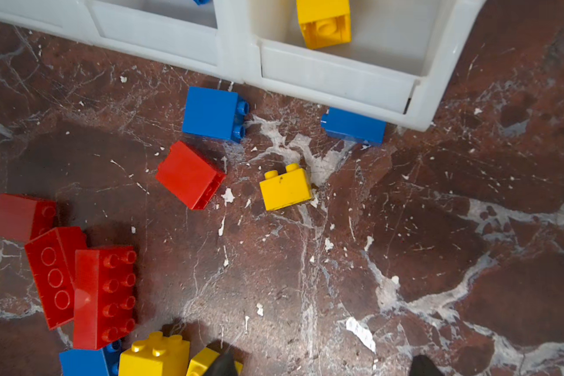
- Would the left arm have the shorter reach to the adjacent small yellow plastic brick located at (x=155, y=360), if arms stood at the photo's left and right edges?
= yes
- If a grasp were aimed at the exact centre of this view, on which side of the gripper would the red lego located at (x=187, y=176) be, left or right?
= left
